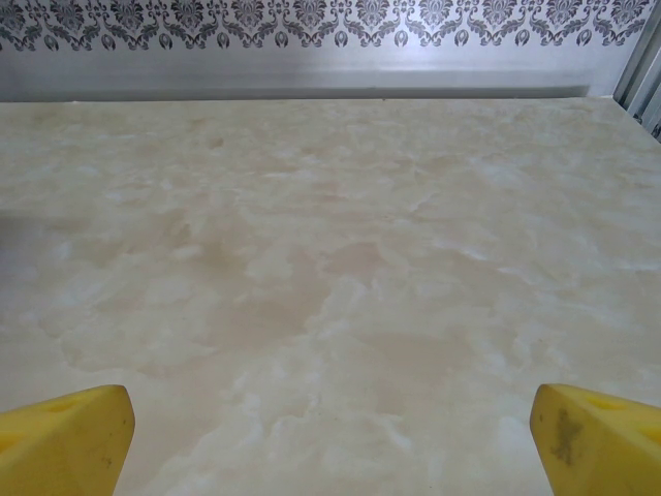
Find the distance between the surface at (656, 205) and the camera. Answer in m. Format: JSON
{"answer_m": 0.276}
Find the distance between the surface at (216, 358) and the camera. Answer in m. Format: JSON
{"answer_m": 0.199}
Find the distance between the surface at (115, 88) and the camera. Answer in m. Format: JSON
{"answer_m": 0.439}
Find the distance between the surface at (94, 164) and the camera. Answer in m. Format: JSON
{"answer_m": 0.325}
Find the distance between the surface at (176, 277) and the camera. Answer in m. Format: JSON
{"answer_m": 0.236}
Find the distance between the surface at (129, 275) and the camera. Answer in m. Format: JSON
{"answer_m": 0.238}
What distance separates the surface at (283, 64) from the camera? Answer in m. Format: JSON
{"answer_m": 0.419}
